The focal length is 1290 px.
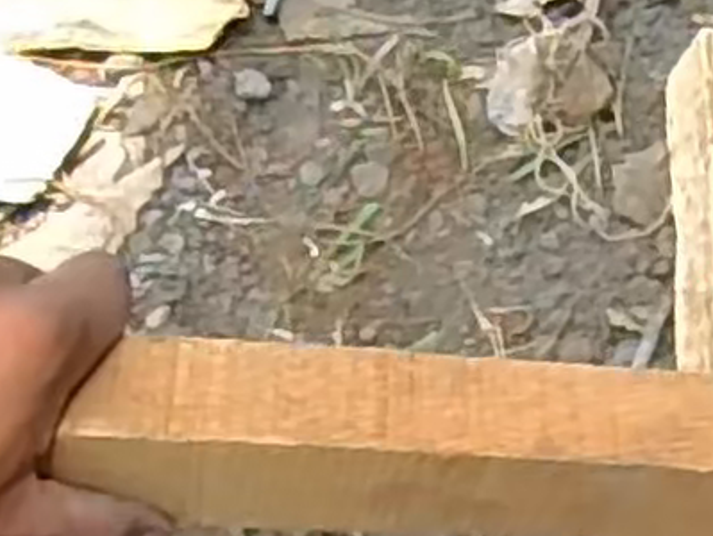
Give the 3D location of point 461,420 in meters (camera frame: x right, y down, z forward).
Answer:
(0.029, 0.042, 0.359)

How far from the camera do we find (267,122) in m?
0.535

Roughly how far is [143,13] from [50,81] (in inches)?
1.77

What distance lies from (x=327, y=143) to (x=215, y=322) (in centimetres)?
8.6

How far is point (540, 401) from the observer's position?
367mm

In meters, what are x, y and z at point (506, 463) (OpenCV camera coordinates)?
(0.042, 0.054, 0.359)

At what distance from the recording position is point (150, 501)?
14.93 inches

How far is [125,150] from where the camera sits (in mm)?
525

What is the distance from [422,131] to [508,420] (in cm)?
19.7

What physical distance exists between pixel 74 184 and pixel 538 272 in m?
0.183

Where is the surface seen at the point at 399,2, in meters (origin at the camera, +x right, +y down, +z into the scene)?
(0.018, -0.116, 0.558)

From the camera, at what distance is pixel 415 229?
1.699ft

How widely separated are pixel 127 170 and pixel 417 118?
11.7 centimetres

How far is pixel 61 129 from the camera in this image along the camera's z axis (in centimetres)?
51.8

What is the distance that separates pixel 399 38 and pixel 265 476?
24.0cm

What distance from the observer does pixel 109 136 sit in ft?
1.723

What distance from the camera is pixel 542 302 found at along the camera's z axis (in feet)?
1.656

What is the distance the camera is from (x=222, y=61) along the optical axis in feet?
1.769
